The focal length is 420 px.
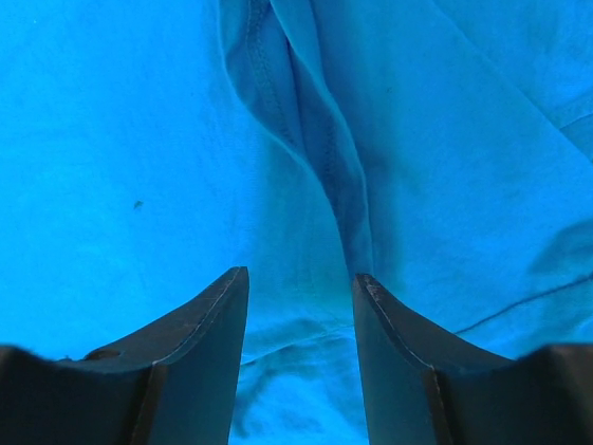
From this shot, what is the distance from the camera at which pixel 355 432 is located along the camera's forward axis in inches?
7.86

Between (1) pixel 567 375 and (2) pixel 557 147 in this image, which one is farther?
(2) pixel 557 147

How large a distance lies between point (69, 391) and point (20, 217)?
0.219m

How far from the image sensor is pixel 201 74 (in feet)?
0.568

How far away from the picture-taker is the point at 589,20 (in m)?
0.133

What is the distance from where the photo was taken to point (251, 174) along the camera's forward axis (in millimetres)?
182

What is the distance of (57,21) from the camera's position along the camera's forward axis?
0.598 ft

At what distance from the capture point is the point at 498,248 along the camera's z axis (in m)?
0.161

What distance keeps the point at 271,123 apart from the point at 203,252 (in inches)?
2.84

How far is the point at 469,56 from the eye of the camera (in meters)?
0.145

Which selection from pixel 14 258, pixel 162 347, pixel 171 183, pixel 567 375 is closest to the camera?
pixel 567 375

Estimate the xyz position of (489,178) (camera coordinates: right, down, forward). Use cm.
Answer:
(7.3, -1.7, 15.4)

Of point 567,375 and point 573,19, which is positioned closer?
point 567,375

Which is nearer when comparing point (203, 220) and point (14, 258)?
point (203, 220)

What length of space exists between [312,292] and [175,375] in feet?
0.404

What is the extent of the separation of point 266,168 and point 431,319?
0.097m

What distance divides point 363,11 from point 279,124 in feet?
0.168

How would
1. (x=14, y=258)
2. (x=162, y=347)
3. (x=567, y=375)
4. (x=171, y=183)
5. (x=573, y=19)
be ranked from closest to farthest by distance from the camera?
(x=567, y=375)
(x=162, y=347)
(x=573, y=19)
(x=171, y=183)
(x=14, y=258)

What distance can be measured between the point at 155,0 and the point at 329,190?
10.4cm

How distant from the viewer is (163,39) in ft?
0.566

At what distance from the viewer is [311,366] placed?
0.655ft

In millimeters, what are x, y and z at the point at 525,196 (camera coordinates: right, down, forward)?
(86, -10, 152)

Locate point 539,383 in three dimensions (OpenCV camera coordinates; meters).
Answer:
(0.022, 0.015, 0.037)
